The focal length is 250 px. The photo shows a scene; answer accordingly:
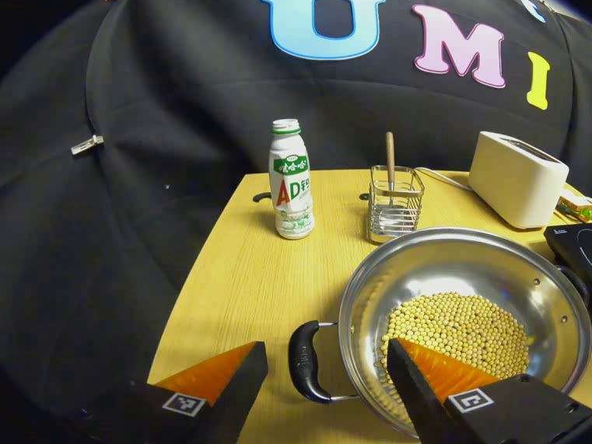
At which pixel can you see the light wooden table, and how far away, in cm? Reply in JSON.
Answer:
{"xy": [246, 274], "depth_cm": 33.5}

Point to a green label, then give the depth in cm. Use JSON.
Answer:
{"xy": [294, 164], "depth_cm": 33.1}

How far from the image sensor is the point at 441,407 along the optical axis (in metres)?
0.057

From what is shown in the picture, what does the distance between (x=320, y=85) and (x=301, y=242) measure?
19.27 inches

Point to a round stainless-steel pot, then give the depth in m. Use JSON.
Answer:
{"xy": [464, 312], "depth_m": 0.218}

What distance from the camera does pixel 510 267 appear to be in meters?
0.217

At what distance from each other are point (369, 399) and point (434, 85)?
825 millimetres

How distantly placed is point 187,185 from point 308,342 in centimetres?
66.4

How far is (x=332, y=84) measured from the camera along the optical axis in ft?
1.869

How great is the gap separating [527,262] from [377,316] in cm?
20.5

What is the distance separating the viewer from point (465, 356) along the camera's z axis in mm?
171

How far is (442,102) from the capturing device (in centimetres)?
58.3

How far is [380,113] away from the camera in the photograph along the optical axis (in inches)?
24.56

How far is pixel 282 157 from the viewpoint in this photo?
0.325 meters

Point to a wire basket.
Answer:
(395, 214)

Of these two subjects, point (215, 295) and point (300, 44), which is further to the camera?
point (300, 44)

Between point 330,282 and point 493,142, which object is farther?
point 493,142

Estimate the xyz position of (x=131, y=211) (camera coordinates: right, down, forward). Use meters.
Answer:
(-0.494, -0.040, 0.629)

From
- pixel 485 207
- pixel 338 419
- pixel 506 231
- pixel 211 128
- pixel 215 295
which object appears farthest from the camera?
pixel 211 128

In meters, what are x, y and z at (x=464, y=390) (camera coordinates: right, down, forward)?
(0.068, 0.080, 0.062)

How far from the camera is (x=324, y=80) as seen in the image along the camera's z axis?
1.842 feet
